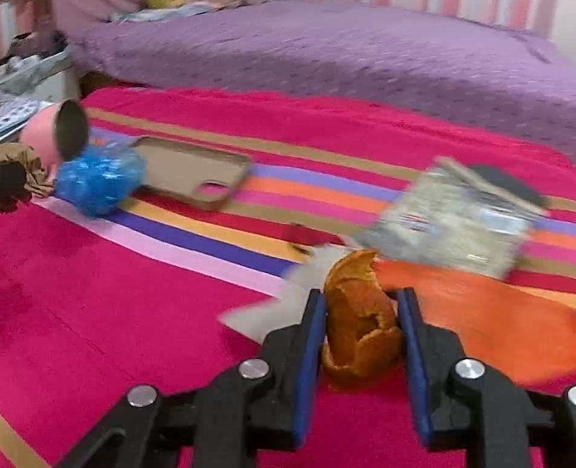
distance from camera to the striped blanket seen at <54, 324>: 21.6 centimetres
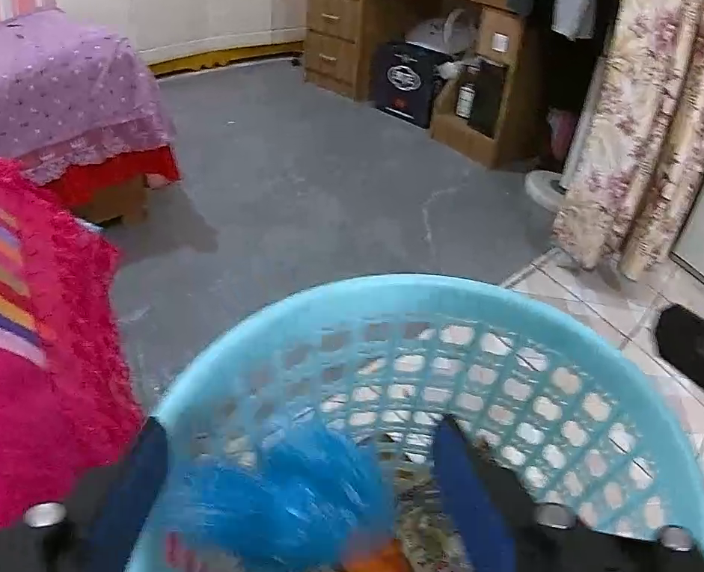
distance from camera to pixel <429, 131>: 173.9 centimetres
